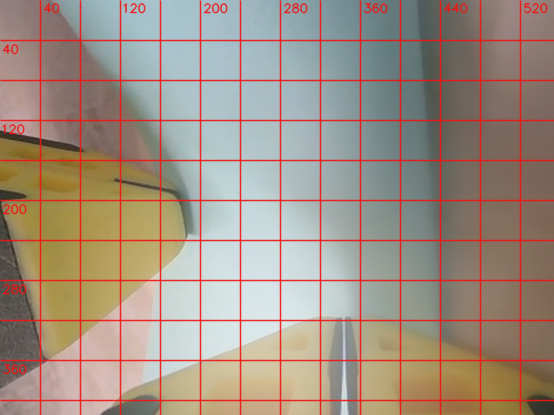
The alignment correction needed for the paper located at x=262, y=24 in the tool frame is two centimetres left and five centimetres up.
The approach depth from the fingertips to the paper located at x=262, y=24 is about three centimetres.
